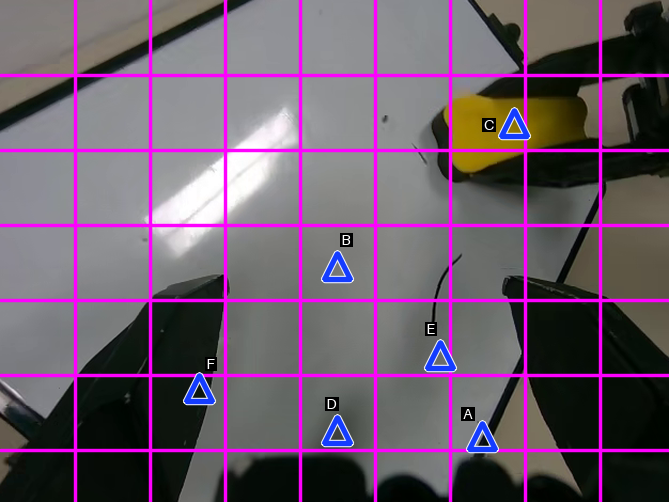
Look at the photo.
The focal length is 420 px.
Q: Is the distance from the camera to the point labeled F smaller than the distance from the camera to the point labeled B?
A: yes
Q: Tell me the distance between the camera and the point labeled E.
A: 6.6 in
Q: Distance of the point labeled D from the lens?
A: 5.5 in
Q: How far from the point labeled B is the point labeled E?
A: 2.2 in
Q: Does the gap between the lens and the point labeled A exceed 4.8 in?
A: yes
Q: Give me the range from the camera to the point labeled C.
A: 7.1 in
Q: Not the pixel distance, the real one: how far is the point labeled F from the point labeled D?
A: 2.8 in
